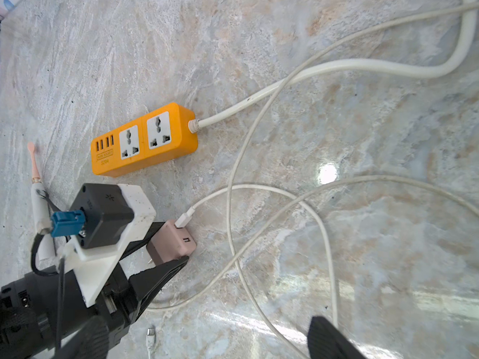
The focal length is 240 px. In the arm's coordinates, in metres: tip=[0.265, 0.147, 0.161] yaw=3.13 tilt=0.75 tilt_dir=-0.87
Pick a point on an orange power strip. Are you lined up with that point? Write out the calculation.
Orange power strip: pixel (154, 139)
Where the gripper would land if it went straight down: (298, 263)
Gap right in the picture ≈ -0.149 m
Gap up in the picture ≈ 0.120 m
Picture right, in the arm's axes = (cos(yaw), sin(yaw)) = (cos(3.13), sin(3.13)) = (-1.000, 0.012)
Picture up, in the arm's axes = (-sin(yaw), cos(yaw)) = (-0.012, -1.000)
Move = gap right × picture right + gap up × picture up = -0.149 × (-1.000, 0.012) + 0.120 × (-0.012, -1.000) = (0.148, -0.122) m
Target = tip + move = (0.265, 0.147) + (0.148, -0.122) = (0.413, 0.025) m
Distance to move = √(0.148² + (-0.122)²) = 0.192 m
Lined up (within 0.02 m)? 0.192 ≥ 0.02, so no
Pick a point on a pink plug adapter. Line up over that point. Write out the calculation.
Pink plug adapter: pixel (171, 243)
Where the gripper would land if it went straight down: (298, 263)
Gap right in the picture ≈ -0.127 m
Gap up in the picture ≈ 0.011 m
Picture right, in the arm's axes = (cos(yaw), sin(yaw)) = (cos(3.13), sin(3.13)) = (-1.000, 0.012)
Picture up, in the arm's axes = (-sin(yaw), cos(yaw)) = (-0.012, -1.000)
Move = gap right × picture right + gap up × picture up = -0.127 × (-1.000, 0.012) + 0.011 × (-0.012, -1.000) = (0.127, -0.013) m
Target = tip + move = (0.265, 0.147) + (0.127, -0.013) = (0.392, 0.134) m
Distance to move = √(0.127² + (-0.013)²) = 0.128 m
Lined up already (within 0.02 m)? 0.128 ≥ 0.02, so no
